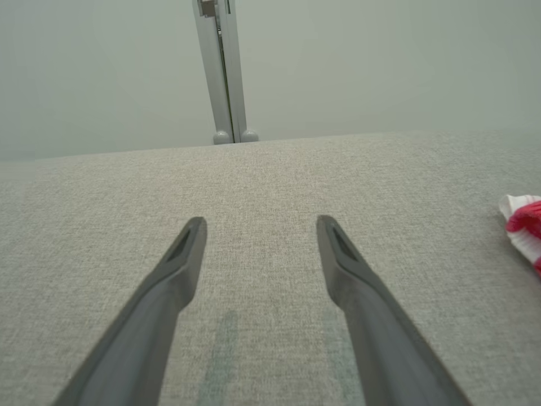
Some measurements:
From where the picture was taken, the spot at pixel column 107, row 313 is about 13.4 cm away.
From the lens, the spot at pixel column 62, row 114 is about 59.8 cm away.
Looking through the camera, the spot at pixel column 210, row 182 is about 23.0 cm away.
Depth comparison of the spot at pixel column 360, row 281 and the spot at pixel column 66, row 229: the farther is the spot at pixel column 66, row 229.
The estimated distance from the spot at pixel column 62, row 114 to the spot at pixel column 66, row 229 is 57.7 cm.
The camera sees the spot at pixel column 70, row 128 at a depth of 61.9 cm.
The distance from the camera to the spot at pixel column 31, row 157 is 65.9 cm.
